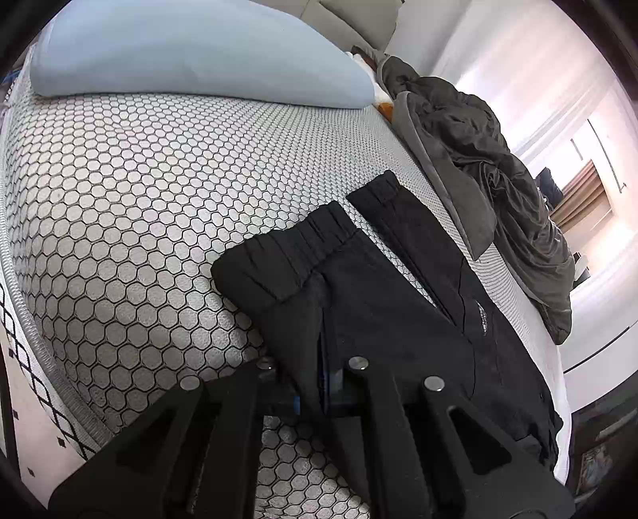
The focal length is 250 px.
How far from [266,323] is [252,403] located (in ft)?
0.182

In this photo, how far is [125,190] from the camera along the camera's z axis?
0.356ft

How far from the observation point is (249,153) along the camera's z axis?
191 millimetres

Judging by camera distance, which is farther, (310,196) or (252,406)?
(310,196)

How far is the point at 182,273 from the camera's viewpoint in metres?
0.112

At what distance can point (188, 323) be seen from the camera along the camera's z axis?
103 mm

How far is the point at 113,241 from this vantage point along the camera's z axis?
9.3cm

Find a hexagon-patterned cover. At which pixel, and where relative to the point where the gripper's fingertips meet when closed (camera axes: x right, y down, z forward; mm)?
[132, 207], offset (-99, -63, -23)

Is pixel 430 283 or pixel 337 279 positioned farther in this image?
pixel 430 283

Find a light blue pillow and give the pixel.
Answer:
[190, 52]

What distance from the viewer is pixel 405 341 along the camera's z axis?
170 mm

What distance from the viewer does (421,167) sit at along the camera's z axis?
521mm

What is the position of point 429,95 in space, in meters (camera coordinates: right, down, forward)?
(0.445, -0.613, 0.699)

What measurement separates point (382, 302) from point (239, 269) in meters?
0.108

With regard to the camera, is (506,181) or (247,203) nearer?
(247,203)

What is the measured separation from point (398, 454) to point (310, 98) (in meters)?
0.420

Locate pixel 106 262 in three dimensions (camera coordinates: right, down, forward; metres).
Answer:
(-0.098, 0.003, 0.087)

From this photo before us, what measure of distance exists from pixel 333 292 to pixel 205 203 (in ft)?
0.329

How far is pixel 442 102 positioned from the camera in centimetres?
67.0

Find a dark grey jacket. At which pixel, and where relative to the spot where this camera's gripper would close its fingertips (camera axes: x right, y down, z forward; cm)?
(486, 168), offset (54.5, -31.3, 45.5)
